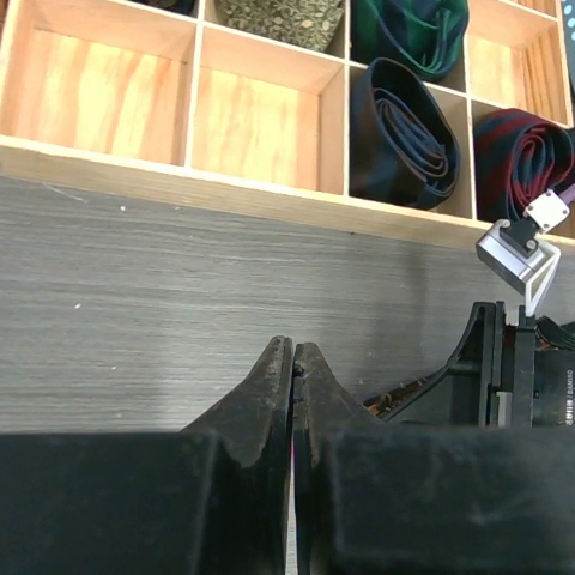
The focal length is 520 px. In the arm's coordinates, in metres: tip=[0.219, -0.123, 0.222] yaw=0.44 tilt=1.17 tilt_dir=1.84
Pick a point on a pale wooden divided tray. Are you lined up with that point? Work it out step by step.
Pale wooden divided tray: at (156, 107)
Spot straight below the gripper: (180, 396)
Error right in the picture ≈ -0.030 m
Error up in the picture ≈ 0.201 m
Picture right, in the arm's axes = (cos(yaw), sin(yaw)) = (cos(0.44), sin(0.44)) = (0.905, 0.426)
Picture up, in the arm's axes = (-sin(yaw), cos(yaw)) = (-0.426, 0.905)
Move = error right · picture right + error up · picture up = -0.030 · (0.905, 0.426) + 0.201 · (-0.426, 0.905) = (-0.113, 0.169) m
New position = tip + move = (0.219, -0.123) + (-0.113, 0.169) = (0.106, 0.046) m
Length of the move = √((-0.113)² + 0.169²) = 0.203 m
Lined up (within 0.02 m)? 0.203 ≥ 0.02, so no
